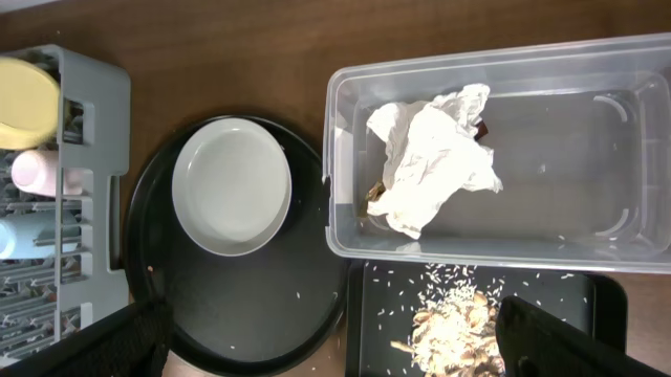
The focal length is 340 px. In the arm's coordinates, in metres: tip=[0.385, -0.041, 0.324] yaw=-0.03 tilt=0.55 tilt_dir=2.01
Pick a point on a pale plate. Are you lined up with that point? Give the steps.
Pale plate: at (232, 174)
Where the gripper would land: (405, 233)
Gap right in the image ≈ -0.242 m
Gap up in the image ≈ 0.075 m
Image right, in the arm's axes = (cos(yaw), sin(yaw)) = (cos(-0.03), sin(-0.03)) = (1.000, -0.030)
Image up, in the arm's axes = (-sin(yaw), cos(yaw)) = (0.030, 1.000)
Move = gap right · image right + gap up · image up = -0.242 · (1.000, -0.030) + 0.075 · (0.030, 1.000) = (-0.240, 0.082) m
Goal = tip + move = (0.385, -0.041) + (-0.240, 0.082) = (0.145, 0.041) m
Distance to move = √((-0.240)² + 0.082²) = 0.254 m
Lined up (within 0.02 m)? 0.254 ≥ 0.02, so no
